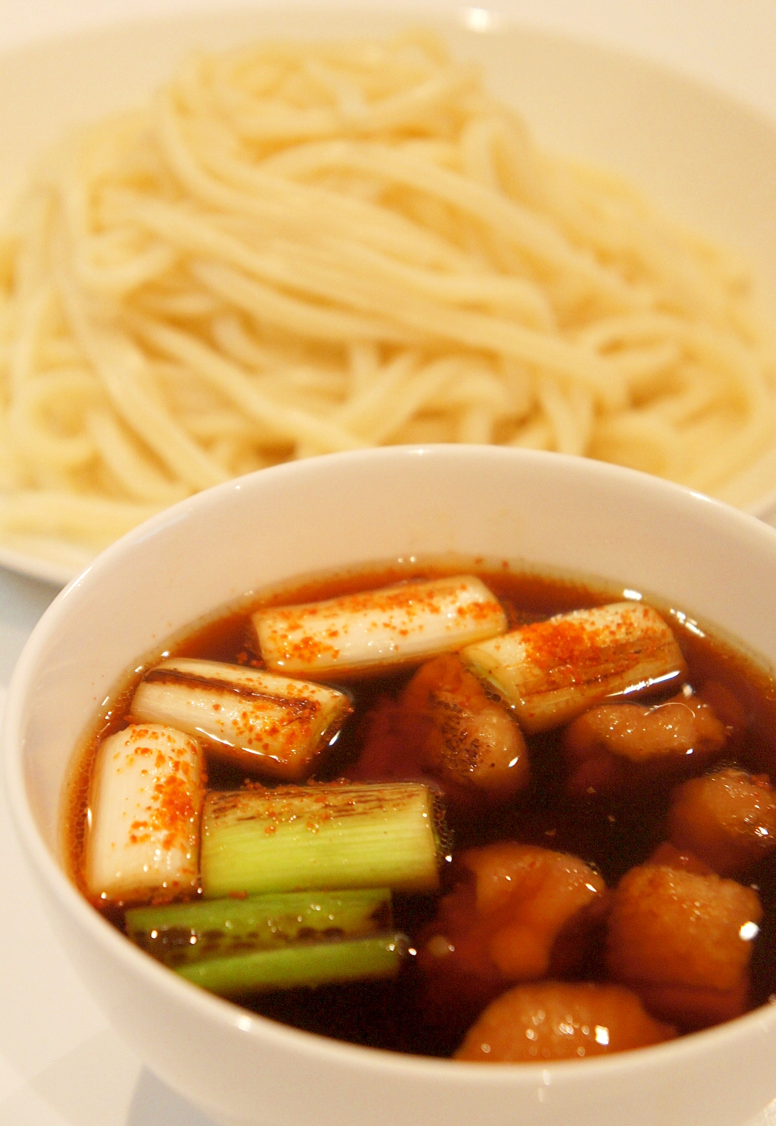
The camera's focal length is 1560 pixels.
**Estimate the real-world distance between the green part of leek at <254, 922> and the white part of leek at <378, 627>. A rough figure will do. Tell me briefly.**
Approximately 7 centimeters.

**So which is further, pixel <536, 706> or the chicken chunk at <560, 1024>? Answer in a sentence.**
That's pixel <536, 706>.

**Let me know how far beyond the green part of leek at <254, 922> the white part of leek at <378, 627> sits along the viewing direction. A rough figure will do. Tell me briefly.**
6 centimeters farther.

